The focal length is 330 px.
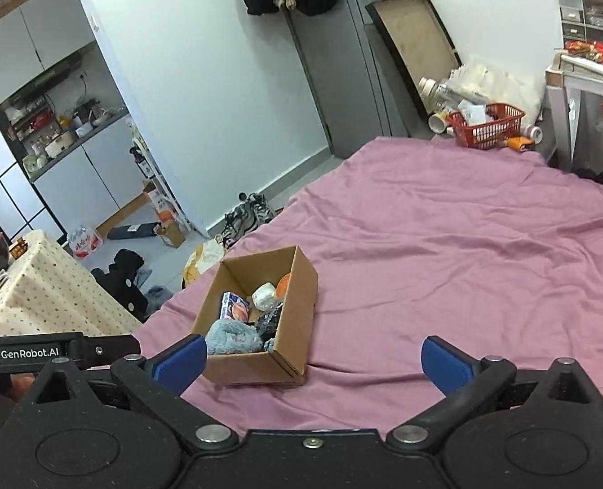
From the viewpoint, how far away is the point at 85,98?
2.187 m

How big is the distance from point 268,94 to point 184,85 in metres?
0.455

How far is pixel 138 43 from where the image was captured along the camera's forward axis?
3.702 ft

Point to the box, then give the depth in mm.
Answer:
(259,367), 394 mm

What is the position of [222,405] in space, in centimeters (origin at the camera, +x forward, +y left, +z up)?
(44.0, 11.8, -23.5)

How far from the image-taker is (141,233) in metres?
1.962

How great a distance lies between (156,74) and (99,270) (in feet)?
4.004

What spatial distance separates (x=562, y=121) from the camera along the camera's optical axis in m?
0.562

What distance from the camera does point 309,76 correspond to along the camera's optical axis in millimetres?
1693

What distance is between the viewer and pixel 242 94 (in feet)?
5.004

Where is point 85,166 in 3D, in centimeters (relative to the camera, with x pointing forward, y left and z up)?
(208.6, 162.0, 59.9)

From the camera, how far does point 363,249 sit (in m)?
0.579

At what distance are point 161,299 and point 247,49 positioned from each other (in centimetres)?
126.6

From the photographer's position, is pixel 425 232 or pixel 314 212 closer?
pixel 425 232

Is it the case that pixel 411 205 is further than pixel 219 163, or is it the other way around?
pixel 219 163

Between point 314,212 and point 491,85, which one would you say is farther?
point 491,85

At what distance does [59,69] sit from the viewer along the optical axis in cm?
180.3

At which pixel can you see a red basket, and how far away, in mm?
(485,129), 709 mm

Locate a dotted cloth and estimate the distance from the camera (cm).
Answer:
[56,283], 63.7 cm

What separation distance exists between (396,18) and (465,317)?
923mm
